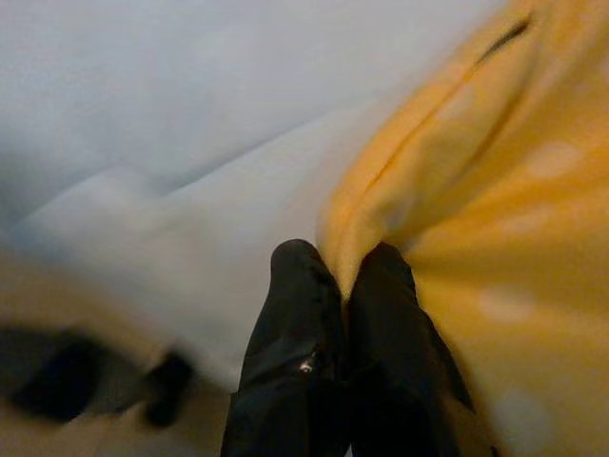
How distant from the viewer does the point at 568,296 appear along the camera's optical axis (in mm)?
81

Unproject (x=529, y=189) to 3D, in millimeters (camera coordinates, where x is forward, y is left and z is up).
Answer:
(87, -51, 8)

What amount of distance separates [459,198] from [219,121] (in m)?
0.08

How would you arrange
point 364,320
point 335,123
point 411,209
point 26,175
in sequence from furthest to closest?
point 26,175, point 335,123, point 411,209, point 364,320

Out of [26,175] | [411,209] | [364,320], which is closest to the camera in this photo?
[364,320]

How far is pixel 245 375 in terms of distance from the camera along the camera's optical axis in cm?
6.3

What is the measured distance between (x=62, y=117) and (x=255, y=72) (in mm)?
88

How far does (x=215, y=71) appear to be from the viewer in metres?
0.13

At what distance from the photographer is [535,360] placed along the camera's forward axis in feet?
0.26

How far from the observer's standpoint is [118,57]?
14.4 centimetres

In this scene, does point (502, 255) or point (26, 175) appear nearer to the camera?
point (502, 255)

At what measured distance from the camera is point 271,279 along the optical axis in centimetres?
7.5

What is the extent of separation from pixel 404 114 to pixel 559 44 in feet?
0.11

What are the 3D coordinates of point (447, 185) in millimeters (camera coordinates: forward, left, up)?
(88, -33, 9)

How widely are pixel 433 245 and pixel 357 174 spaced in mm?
24

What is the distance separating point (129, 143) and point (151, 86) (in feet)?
0.08

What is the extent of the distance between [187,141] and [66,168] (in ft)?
0.20

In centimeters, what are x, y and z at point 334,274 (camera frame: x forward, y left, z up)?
(7.5, -0.6, -0.9)

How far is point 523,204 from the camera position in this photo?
0.281 ft

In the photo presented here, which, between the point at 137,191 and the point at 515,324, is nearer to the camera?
the point at 515,324

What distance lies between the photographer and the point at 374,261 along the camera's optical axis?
7.8 centimetres

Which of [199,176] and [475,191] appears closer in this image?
[475,191]

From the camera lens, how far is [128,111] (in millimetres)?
146
